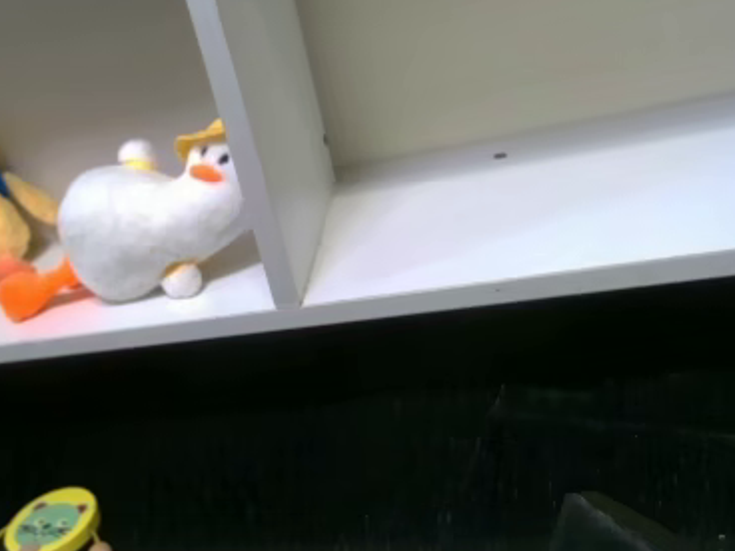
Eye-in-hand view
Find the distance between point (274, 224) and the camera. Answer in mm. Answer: 271 mm
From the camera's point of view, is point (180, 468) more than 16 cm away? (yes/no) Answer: Yes
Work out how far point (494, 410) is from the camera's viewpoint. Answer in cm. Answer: 32.0 cm
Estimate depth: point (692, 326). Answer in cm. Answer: 34.7 cm
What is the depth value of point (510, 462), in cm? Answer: 29.4 cm
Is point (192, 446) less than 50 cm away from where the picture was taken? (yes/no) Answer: Yes
